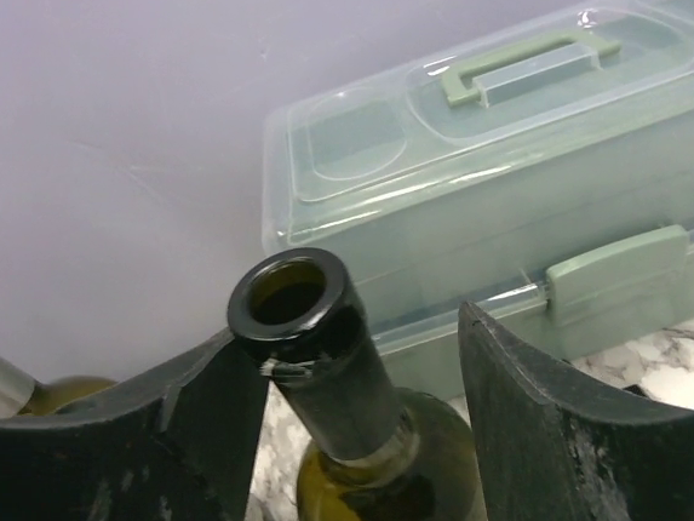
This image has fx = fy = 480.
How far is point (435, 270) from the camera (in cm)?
30.3
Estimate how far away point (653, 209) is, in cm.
29.5
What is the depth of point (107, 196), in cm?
40.3
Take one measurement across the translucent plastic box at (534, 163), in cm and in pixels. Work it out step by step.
Physical span: about 26.4 cm
Endpoints: (491, 37), (598, 350)
Span in the image = sqrt((598 - 491)^2 + (350 - 37)^2) = 331 px
